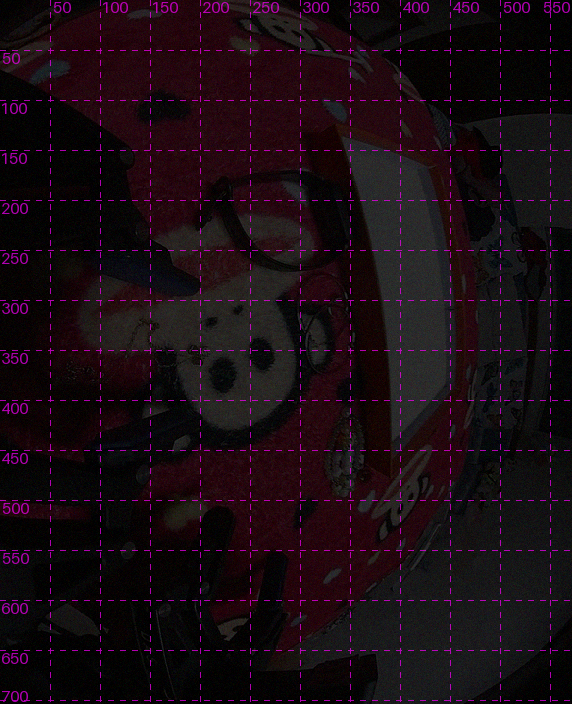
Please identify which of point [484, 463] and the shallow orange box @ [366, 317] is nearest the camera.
The shallow orange box @ [366, 317]
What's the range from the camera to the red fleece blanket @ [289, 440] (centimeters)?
Approximately 18.1 cm
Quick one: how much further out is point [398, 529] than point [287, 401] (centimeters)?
Approximately 16.1 cm
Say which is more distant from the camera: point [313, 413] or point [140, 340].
Point [313, 413]
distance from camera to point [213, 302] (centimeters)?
Approximately 14.1 cm
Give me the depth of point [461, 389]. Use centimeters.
Approximately 30.3 cm
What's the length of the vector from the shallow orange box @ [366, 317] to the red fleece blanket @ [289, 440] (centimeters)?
Approximately 10.3 cm
